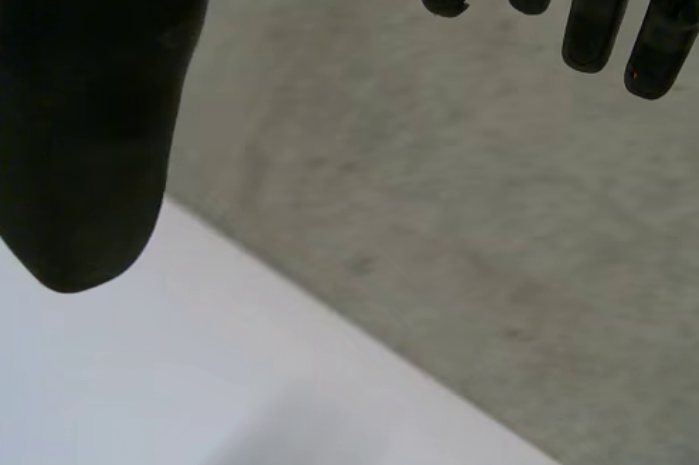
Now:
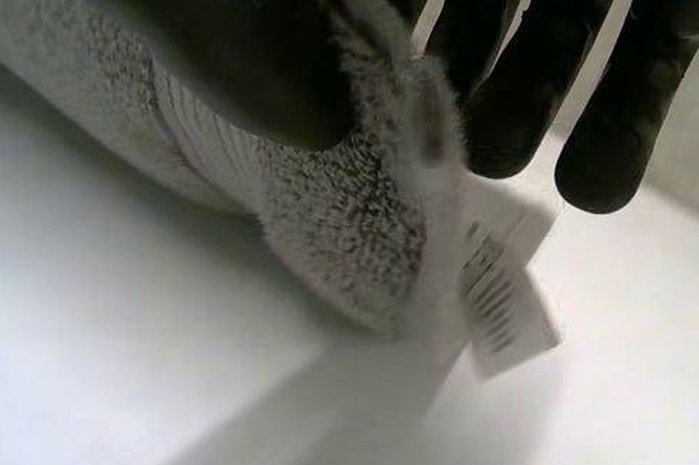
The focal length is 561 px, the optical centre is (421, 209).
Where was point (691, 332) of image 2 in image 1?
out of view
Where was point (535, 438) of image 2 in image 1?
out of view
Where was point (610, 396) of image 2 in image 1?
out of view
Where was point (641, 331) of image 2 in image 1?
out of view
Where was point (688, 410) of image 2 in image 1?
out of view
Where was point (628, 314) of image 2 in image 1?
out of view
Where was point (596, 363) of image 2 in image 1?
out of view
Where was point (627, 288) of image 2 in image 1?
out of view
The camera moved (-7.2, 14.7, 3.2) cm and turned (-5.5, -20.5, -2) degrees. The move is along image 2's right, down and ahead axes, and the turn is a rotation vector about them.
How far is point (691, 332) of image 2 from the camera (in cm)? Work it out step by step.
In image 1: out of view, so can't triangulate
Estimated depth ≈ 34.4 cm
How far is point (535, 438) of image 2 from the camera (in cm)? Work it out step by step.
In image 1: out of view, so can't triangulate
Estimated depth ≈ 22.2 cm
